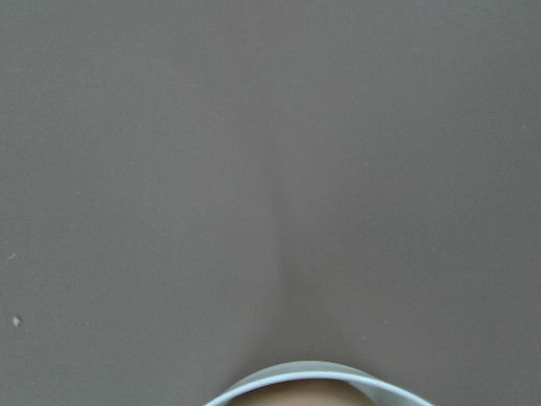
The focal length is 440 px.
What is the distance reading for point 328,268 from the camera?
174 millimetres

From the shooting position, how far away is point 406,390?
0.171 m

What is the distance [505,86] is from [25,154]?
19.3cm

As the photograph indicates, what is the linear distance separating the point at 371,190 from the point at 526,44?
3.30 inches

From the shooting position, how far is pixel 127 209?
0.176m

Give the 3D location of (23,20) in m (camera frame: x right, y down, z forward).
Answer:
(-0.100, -0.074, 0.179)

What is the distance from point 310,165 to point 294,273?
43mm

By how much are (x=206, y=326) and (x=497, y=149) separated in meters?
0.134

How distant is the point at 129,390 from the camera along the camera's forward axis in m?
0.173

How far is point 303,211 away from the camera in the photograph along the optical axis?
17.5cm

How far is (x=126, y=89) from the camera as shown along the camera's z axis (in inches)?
6.98

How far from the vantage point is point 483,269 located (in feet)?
0.568

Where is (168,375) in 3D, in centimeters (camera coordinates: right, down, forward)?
(-4.0, 6.8, 17.3)

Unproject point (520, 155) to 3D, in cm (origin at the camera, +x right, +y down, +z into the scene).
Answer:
(9.8, -1.9, 17.4)

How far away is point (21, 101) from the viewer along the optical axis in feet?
0.583

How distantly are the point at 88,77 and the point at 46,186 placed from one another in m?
0.047

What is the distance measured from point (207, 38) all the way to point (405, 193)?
0.327ft

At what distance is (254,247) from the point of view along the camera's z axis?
0.175 meters
